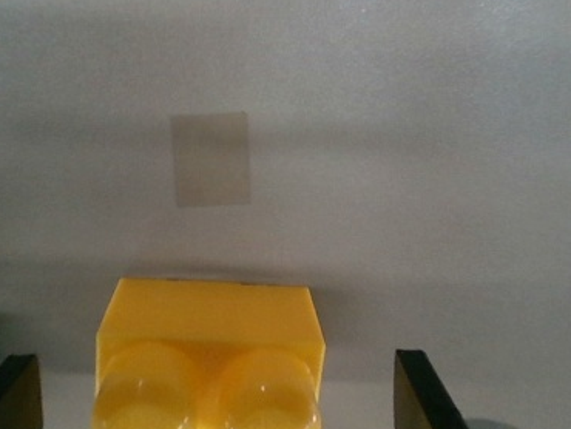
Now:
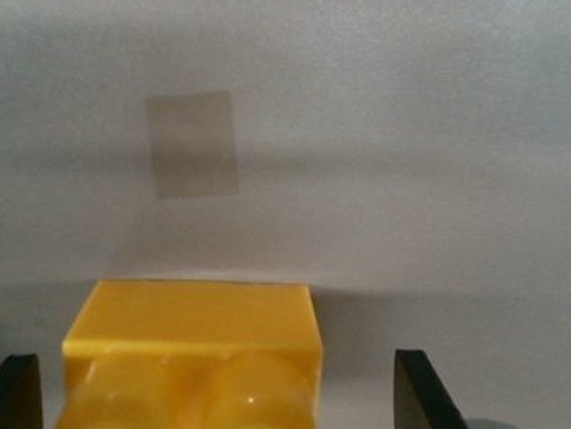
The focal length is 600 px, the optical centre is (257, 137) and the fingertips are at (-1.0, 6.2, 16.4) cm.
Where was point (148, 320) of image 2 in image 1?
[169, 315]
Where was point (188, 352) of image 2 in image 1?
[205, 345]
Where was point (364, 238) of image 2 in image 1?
[363, 245]
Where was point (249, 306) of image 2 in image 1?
[257, 305]
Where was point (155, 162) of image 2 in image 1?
[174, 173]
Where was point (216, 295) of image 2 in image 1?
[227, 294]
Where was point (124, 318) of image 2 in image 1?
[146, 313]
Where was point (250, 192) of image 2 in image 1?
[261, 202]
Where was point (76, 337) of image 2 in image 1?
[105, 328]
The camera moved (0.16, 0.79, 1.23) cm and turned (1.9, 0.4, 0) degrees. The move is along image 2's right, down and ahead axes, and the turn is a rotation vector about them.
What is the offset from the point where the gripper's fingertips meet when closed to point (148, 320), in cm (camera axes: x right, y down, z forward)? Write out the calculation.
Match in image 1: (169, 315)
Lens distortion: small, but there's too little parallax to triangulate reliably
Depth by eye ≈ 15.5 cm
Right of the camera = (x − centre x) × depth / focal length = (148 − 257) × 15.5 / 600 = -2.8 cm
Down from the camera = (y − centre y) × depth / focal length = (320 − 137) × 15.5 / 600 = 4.7 cm
From the fingertips = (right, down, depth) − fingertips = (-2.8, 4.7, 15.5) − (-1.0, 6.2, 16.4) = (-1.8, -1.5, -0.9) cm
Between the fingers? maybe
